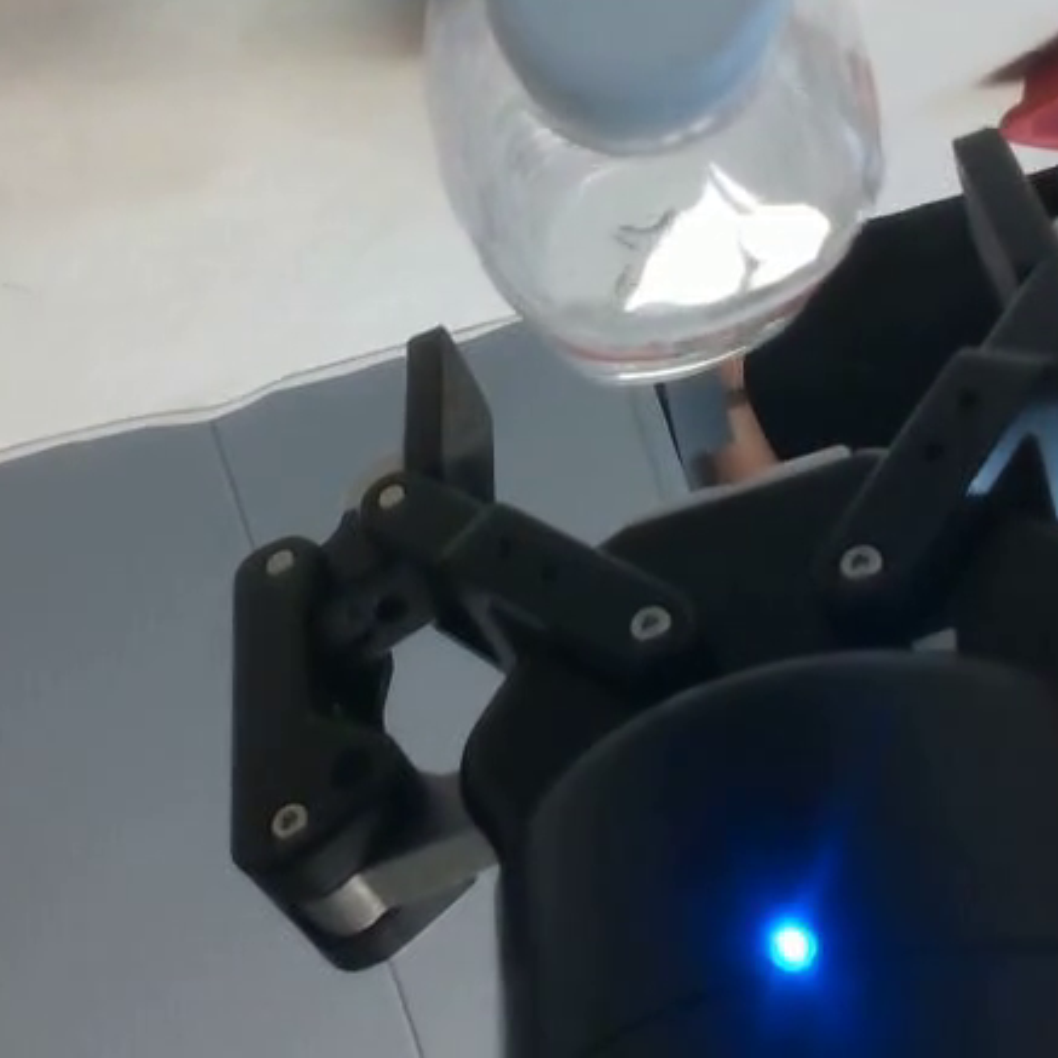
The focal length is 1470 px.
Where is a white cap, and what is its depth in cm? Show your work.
Position in the image: (640, 6)
Edges: (492, 21), (780, 21)
Size in the image = 780 - 492 = 288 px
True size ≈ 2.9 cm
Distance = focal length × true size / size in the image = 1470 × 2.9 / 288 = 14.8 cm
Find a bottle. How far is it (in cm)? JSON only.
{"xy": [654, 107], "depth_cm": 15.1}
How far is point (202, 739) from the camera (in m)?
1.121
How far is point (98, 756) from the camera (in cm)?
109.4
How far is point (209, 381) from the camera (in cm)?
52.0
